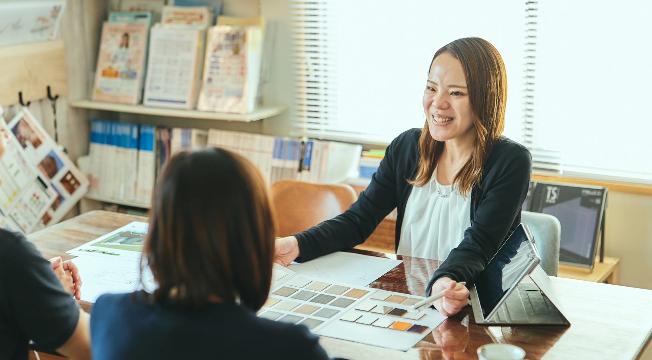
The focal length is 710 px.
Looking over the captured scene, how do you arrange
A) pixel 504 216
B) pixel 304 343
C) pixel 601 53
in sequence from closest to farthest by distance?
1. pixel 304 343
2. pixel 504 216
3. pixel 601 53

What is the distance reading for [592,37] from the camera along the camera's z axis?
9.38 ft

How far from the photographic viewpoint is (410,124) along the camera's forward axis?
130 inches

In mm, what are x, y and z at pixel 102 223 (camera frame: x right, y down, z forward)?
(-736, 142, 2350)

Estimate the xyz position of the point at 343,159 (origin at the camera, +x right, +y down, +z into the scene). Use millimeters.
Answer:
(81, -97, 3330)

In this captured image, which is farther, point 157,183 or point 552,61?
point 552,61

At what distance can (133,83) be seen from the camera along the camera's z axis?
3624 millimetres

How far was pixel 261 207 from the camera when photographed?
978 millimetres

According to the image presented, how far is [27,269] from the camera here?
1.16 metres

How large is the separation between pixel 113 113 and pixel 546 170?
2363 millimetres

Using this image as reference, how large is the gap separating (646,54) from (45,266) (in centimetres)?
242

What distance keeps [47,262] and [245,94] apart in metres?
2.22

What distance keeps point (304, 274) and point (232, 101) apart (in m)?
1.72

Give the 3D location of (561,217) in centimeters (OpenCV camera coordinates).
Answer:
(95, 15, 288)

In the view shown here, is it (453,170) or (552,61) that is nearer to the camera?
(453,170)

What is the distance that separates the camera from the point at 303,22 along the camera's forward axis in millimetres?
3437

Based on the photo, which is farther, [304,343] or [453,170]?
[453,170]

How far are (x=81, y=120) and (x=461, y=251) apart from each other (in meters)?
2.64

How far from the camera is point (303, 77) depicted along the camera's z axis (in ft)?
11.5

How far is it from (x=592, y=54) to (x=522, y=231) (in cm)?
153

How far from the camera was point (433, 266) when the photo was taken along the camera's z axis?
6.35ft

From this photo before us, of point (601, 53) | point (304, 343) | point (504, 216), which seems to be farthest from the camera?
point (601, 53)

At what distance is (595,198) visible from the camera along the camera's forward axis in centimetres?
283
